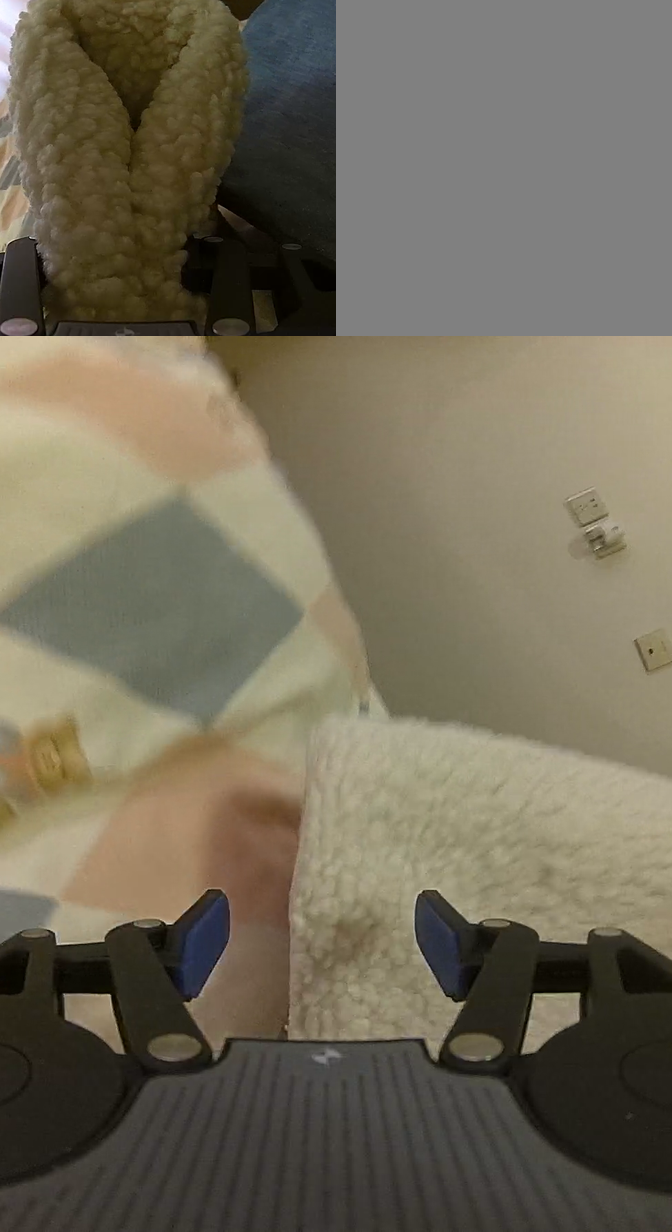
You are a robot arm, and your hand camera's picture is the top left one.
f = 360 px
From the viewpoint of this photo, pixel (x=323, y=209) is 7 in away.
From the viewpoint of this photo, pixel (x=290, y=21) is 10 in away.
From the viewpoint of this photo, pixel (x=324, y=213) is 7 in away.
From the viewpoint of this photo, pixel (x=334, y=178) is 7 in away.
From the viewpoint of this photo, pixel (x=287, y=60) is 9 in away.
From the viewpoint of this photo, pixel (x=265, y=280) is 4 in away.
